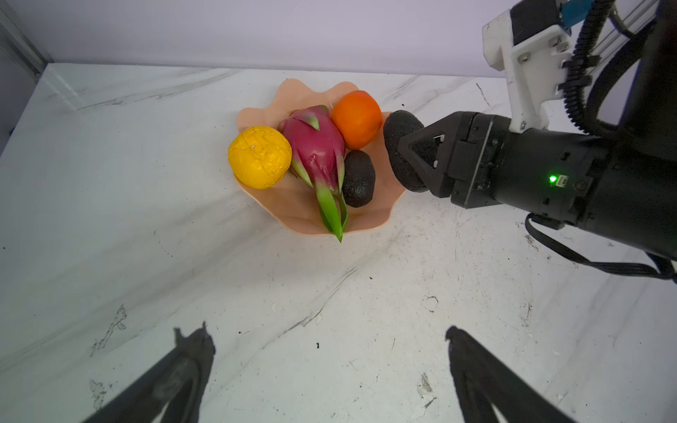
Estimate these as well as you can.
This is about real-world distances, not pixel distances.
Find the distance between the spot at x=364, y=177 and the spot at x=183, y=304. 25.9 cm
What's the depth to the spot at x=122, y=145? 35.4 cm
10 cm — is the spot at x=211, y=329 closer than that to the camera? No
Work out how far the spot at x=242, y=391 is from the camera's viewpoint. 24.9 cm
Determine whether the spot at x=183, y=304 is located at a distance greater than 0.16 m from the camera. Yes
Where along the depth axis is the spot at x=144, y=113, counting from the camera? 38.3 cm
